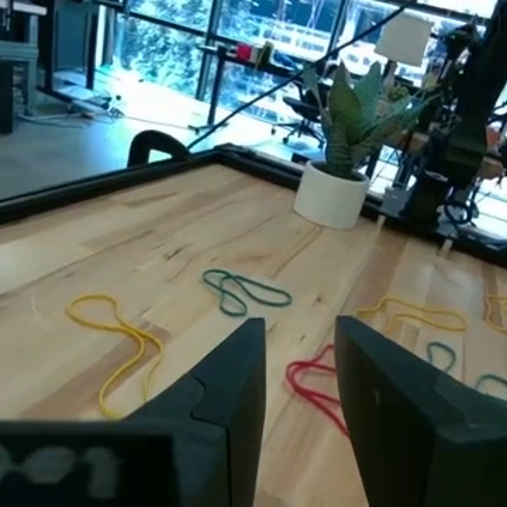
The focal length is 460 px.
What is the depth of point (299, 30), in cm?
371.0
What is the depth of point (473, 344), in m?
0.46
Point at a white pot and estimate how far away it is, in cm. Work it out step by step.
Location: (331, 196)
Edges: (299, 189), (361, 205)
Apparent size = √((361 - 299)² + (205 - 189)²) = 64 px
Real size ≈ 9.5 cm
Depth = focal length × real size / apparent size = 460 × 9.5 / 64 = 68.3 cm
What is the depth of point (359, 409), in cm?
8.9
